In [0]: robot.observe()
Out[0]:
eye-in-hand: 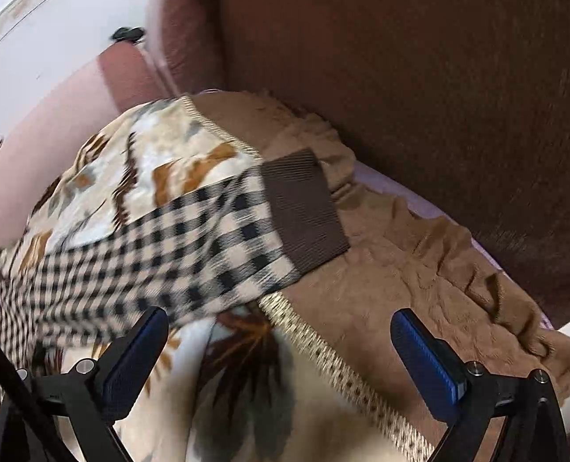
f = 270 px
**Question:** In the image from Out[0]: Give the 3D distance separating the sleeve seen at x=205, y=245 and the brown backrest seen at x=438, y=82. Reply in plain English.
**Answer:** I get 23.5 centimeters.

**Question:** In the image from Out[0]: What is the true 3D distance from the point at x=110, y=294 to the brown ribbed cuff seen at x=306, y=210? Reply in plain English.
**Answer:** Roughly 20.8 centimeters in a straight line.

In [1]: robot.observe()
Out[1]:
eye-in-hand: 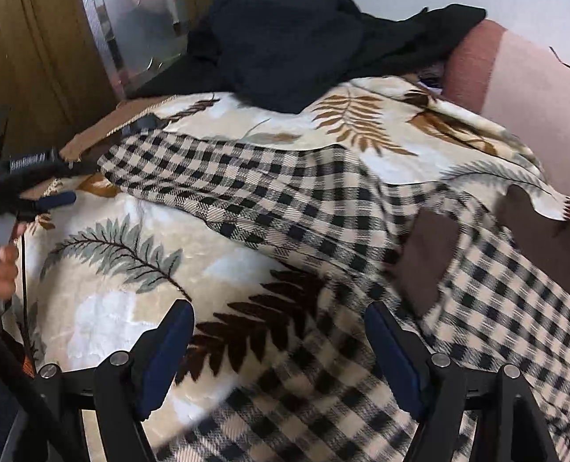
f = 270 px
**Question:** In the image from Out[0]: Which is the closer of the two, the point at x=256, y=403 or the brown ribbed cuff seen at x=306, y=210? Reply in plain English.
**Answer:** The point at x=256, y=403 is closest.

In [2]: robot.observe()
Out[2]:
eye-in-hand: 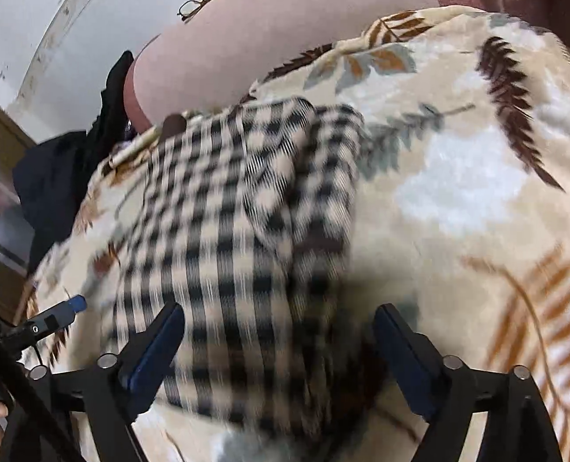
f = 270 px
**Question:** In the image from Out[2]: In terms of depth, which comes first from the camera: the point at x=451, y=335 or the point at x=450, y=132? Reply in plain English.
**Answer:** Should be the point at x=451, y=335.

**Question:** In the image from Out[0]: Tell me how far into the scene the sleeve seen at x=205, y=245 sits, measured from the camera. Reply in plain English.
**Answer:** Its depth is about 22.1 centimeters.

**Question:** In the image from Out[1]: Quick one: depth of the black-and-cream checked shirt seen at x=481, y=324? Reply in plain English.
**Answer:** Maybe 17.2 centimeters.

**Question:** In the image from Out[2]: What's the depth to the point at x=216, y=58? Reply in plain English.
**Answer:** The camera is 41.7 centimeters from the point at x=216, y=58.

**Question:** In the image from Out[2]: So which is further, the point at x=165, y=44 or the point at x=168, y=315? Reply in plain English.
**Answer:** Probably the point at x=165, y=44.

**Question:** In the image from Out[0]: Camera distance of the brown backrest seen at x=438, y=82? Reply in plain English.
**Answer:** About 16.4 centimeters from the camera.

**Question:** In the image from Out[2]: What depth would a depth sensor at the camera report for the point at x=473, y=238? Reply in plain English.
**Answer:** Estimated at 14.0 centimeters.

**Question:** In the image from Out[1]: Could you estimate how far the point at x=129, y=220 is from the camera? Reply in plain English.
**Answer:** Its depth is about 26.6 centimeters.

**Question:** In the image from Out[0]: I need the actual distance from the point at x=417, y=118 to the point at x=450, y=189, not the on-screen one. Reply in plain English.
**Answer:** roughly 6.9 centimeters

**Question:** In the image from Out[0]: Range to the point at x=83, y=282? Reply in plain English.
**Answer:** The point at x=83, y=282 sits about 25.2 centimeters away.

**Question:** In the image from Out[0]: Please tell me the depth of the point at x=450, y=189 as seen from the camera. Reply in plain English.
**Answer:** Roughly 20.6 centimeters from the viewpoint.

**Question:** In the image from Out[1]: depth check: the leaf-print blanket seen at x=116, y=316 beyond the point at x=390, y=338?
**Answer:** yes

